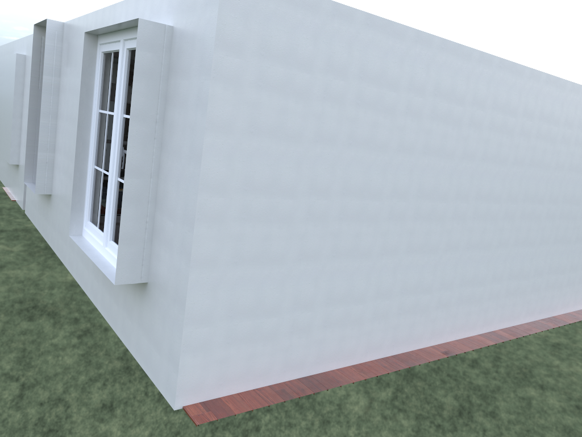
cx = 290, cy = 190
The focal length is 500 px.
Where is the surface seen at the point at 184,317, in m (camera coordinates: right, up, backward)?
(-0.73, -0.87, -3.45)

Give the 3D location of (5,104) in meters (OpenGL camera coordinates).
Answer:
(-5.55, 1.67, -9.79)

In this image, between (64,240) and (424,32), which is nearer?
(424,32)

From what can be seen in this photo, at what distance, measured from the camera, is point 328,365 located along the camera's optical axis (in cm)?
437

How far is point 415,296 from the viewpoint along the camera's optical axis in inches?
194

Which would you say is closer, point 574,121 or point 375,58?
point 375,58

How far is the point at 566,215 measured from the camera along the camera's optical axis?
21.2 ft

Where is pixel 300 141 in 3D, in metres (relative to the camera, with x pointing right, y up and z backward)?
(0.07, 0.36, -3.76)

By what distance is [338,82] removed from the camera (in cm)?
387

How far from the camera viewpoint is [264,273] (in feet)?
12.4

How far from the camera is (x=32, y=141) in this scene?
7.54m

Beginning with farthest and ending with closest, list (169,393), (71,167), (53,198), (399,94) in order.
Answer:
1. (53,198)
2. (71,167)
3. (399,94)
4. (169,393)

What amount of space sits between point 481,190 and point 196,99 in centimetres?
327

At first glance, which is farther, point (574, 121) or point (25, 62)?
point (25, 62)

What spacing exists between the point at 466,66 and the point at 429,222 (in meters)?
1.51

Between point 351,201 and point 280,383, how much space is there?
62.3 inches

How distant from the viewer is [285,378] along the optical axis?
410 cm

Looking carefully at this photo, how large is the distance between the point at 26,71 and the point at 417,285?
304 inches

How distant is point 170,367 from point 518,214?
13.8 feet

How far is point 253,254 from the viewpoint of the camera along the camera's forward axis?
145 inches

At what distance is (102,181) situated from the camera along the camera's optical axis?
4753 mm

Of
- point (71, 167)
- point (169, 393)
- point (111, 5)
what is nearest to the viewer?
point (169, 393)

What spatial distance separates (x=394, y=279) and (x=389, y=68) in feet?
6.28
